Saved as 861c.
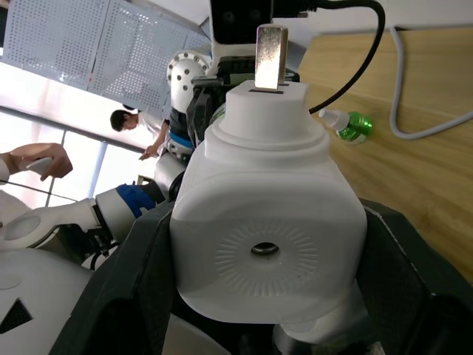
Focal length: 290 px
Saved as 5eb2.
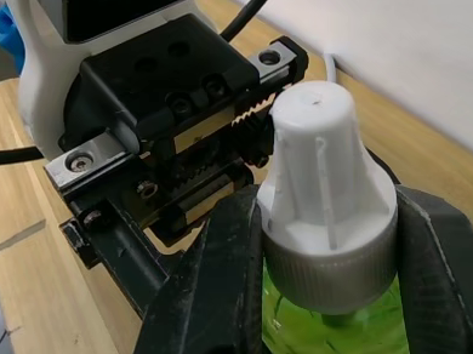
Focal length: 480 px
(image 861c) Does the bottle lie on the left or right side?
right

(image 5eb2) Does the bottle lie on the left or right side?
right

